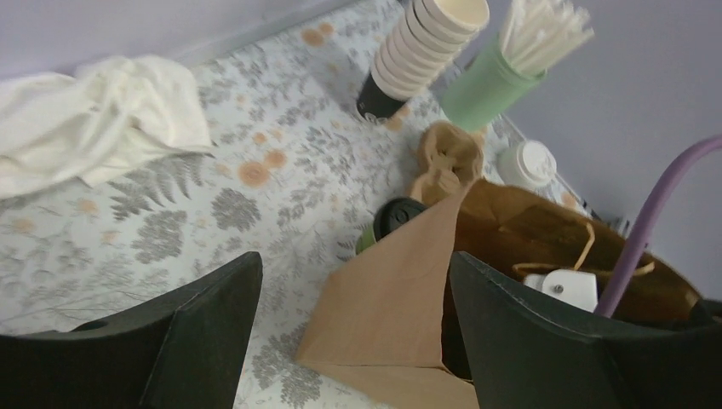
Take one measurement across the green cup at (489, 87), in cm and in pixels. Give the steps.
Real span ≈ 9.6 cm
Endpoints: (471, 67), (507, 107)
Span in the image = √((507 − 471)² + (107 − 67)²) = 54 px
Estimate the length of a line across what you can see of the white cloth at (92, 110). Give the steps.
Real span ≈ 12.8 cm
Endpoints: (83, 67), (108, 179)
Span in the image = √((108 − 83)² + (179 − 67)²) = 115 px
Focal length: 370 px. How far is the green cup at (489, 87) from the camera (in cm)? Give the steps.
Distance from the camera = focal length × real span ÷ span in the image = 370 × 9.6 ÷ 54 = 65.8 cm
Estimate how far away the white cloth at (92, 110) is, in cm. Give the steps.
Distance from the camera = focal length × real span ÷ span in the image = 370 × 12.8 ÷ 115 = 41.2 cm
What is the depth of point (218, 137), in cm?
50.5
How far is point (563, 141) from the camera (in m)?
0.794
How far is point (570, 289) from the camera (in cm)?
23.7
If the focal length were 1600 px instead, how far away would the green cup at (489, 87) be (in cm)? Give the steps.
Distance from the camera = focal length × real span ÷ span in the image = 1600 × 9.6 ÷ 54 = 284.4 cm
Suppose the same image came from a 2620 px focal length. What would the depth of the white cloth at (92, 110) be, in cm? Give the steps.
Distance from the camera = focal length × real span ÷ span in the image = 2620 × 12.8 ÷ 115 = 291.6 cm
